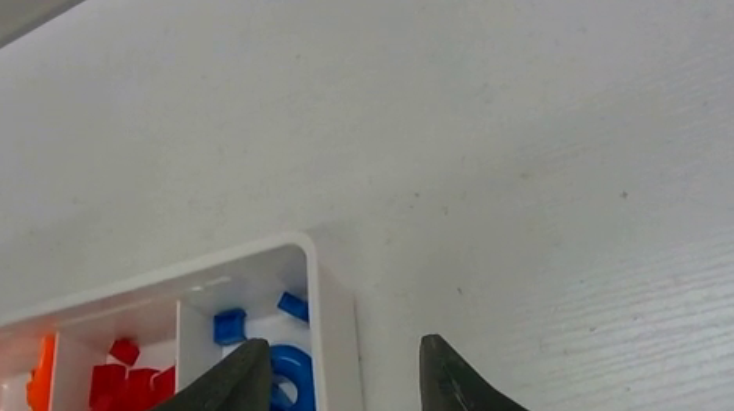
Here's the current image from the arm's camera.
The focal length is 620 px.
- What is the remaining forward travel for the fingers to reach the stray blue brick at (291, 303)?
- 4.3 inches
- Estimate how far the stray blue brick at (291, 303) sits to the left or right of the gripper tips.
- Left: 1.3 inches
